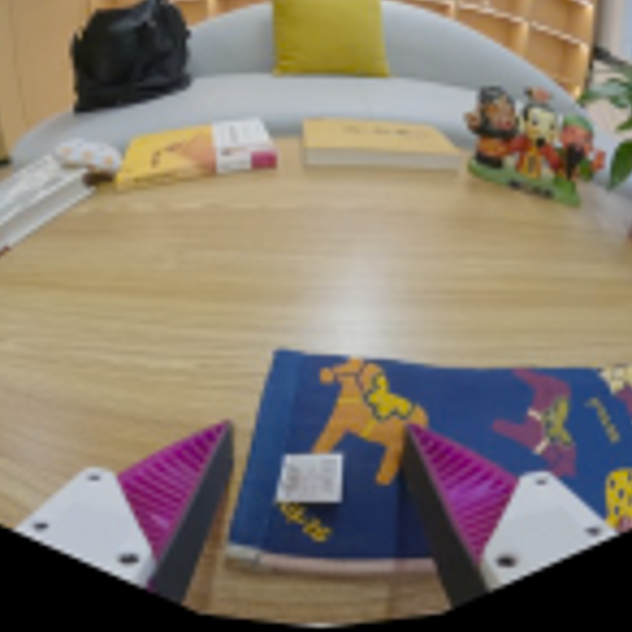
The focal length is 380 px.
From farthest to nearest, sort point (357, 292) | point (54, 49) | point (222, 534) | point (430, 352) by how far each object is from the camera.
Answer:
point (54, 49)
point (357, 292)
point (430, 352)
point (222, 534)

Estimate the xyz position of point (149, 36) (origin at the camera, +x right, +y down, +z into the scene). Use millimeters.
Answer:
(-465, -749, 744)

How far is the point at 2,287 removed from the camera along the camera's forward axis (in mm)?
276

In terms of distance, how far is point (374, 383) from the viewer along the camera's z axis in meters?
0.228

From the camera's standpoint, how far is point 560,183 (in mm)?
425

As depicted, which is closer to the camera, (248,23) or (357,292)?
(357,292)

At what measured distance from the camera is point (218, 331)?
257 mm

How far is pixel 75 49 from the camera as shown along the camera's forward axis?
66.7 centimetres

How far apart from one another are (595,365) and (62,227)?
20.98 inches

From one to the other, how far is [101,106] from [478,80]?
1329 mm

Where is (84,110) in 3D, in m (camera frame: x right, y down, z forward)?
(-0.705, -0.599, 0.850)

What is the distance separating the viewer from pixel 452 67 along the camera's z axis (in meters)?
1.136

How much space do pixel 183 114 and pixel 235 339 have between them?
749mm

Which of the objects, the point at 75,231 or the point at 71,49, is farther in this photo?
the point at 71,49

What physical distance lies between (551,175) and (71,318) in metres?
0.597

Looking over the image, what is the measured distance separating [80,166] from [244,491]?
416mm

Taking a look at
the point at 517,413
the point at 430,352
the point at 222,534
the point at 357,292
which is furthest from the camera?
the point at 357,292

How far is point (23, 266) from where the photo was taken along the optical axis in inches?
11.74

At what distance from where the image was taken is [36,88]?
1.579 metres

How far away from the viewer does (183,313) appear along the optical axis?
266 millimetres

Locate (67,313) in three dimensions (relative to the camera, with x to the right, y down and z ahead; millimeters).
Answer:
(-203, 2, 260)

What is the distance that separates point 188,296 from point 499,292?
0.252 m
